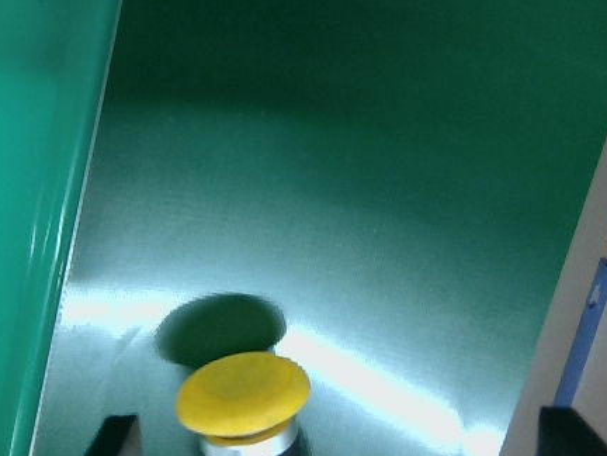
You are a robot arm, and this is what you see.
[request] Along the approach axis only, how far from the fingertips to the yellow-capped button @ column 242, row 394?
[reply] Roughly 2.5 cm.
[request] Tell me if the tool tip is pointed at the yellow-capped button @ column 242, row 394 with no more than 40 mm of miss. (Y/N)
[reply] Y
